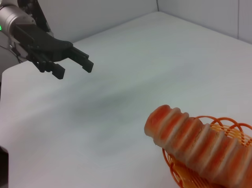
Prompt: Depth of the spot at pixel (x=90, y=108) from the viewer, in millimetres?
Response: 559 millimetres

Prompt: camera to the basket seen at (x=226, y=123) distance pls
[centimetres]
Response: 40.9 centimetres

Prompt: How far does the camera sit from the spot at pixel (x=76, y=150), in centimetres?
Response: 46.5 centimetres

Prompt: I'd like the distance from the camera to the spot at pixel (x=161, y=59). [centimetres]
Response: 64.6 centimetres

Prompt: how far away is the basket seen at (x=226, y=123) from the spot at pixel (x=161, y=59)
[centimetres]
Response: 28.9 centimetres

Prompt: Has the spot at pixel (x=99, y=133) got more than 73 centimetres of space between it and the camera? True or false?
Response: false

